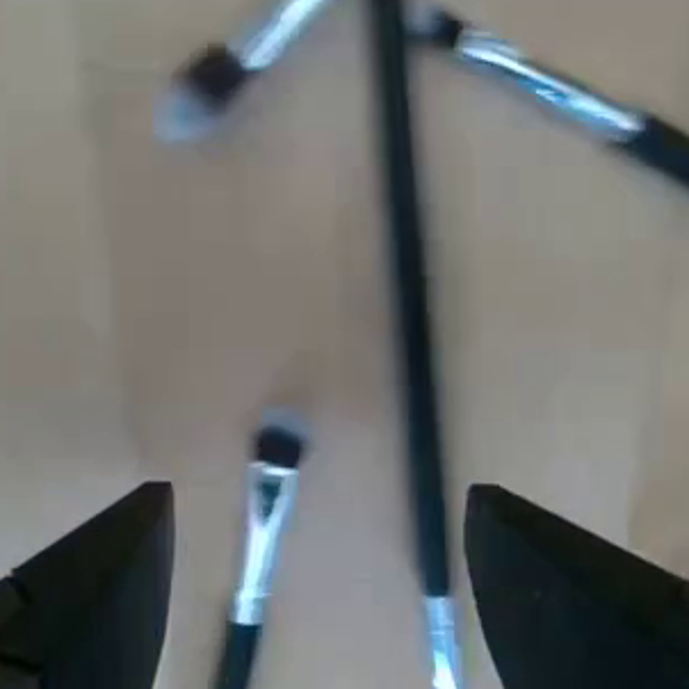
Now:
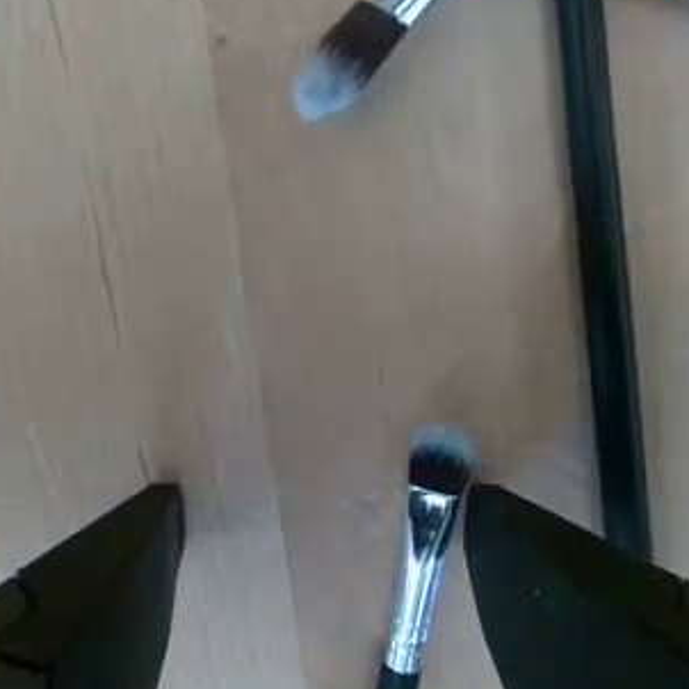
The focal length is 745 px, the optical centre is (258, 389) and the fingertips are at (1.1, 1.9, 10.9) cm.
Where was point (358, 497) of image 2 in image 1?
[206, 467]
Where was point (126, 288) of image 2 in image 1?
out of view
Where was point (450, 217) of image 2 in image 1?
[288, 229]
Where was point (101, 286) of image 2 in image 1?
out of view
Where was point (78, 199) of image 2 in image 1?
out of view
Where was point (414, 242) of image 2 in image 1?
[257, 249]
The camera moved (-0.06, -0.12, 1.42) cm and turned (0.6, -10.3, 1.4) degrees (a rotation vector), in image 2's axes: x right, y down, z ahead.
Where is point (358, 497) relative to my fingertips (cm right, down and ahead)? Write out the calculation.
Same point in image 1: (206, 467)
Lens distortion: small
Without the rotation = (206, 467) rotated by (-0.6, 10.3, -1.4) degrees = (342, 475)
Shift in y = 475 − 497 = -22 px
Pixels from centre = 475 − 389 = 86 px
Depth = (focal length × move down − pixels from centre × move ahead) ÷ shift = (745 × (-0.12) − 86 × 1.42) ÷ (-22) = (-89.4 − 122.12) ÷ (-22) = -211.52 ÷ (-22) = 9.6 cm
Right of the camera = (x − centre x) × depth ÷ focal length = (358 − 258) × 9.6 ÷ 745 = 1.3 cm
Down from the camera = (y − centre y) × depth ÷ focal length = (497 − 389) × 9.6 ÷ 745 = 1.4 cm
Offset = (right, down, depth) − fingertips = (1.3, 1.4, 9.6) − (1.1, 1.9, 10.9) = (0.2, -0.5, -1.3) cm
Would the fingertips close on that exact spot? yes
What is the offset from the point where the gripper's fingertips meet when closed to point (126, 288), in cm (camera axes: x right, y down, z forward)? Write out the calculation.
Same point in image 1: out of view, so can't triangulate
Estimated depth ≈ 9.3 cm
Right of the camera = (x − centre x) × depth ÷ focal length = (126 − 258) × 9.3 ÷ 745 = -1.6 cm
Down from the camera = (y − centre y) × depth ÷ focal length = (288 − 389) × 9.3 ÷ 745 = -1.3 cm
Offset = (right, down, depth) − fingertips = (-1.6, -1.3, 9.3) − (1.1, 1.9, 10.9) = (-2.7, -3.2, -1.6) cm
Would the fingertips close on that exact spot? no
